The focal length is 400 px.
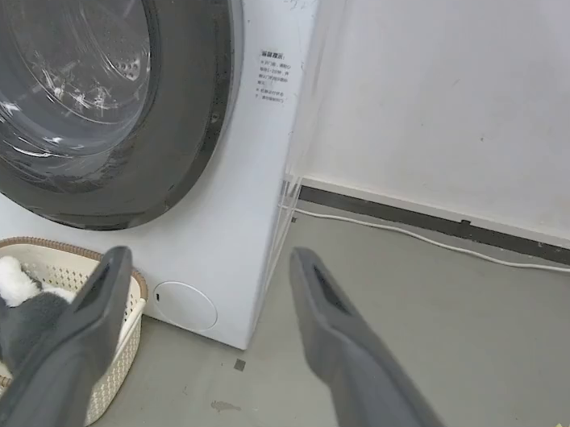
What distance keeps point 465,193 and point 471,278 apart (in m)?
0.194

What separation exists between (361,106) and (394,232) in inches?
12.69

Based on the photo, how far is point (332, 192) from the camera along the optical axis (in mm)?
1068

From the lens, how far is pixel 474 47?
84.9cm

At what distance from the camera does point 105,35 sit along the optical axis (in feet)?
1.465

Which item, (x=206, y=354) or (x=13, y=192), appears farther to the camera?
(x=206, y=354)

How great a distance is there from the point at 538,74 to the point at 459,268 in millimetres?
414

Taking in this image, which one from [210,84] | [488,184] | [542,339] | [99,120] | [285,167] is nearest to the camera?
[210,84]

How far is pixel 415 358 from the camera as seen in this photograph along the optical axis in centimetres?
75.1

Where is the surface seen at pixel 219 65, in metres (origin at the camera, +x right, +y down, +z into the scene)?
(-0.059, -0.133, 0.356)

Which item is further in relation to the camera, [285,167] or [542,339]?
[542,339]

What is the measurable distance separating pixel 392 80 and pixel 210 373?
696mm

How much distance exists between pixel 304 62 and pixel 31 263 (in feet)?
1.778

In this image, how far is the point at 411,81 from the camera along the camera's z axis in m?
0.900

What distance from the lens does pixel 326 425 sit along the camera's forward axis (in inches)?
23.92

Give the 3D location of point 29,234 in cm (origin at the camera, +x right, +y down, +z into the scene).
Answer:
(-44.1, 3.5, 61.2)

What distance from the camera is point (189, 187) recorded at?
42.9 cm

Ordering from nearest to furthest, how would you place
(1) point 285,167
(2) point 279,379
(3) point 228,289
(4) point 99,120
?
(1) point 285,167
(4) point 99,120
(3) point 228,289
(2) point 279,379

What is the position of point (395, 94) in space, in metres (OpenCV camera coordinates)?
(0.226, -0.252, 0.917)

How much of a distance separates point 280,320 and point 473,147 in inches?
22.26

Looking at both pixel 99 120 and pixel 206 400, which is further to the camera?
pixel 206 400

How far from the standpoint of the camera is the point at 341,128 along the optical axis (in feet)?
3.202

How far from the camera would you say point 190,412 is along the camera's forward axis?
573mm
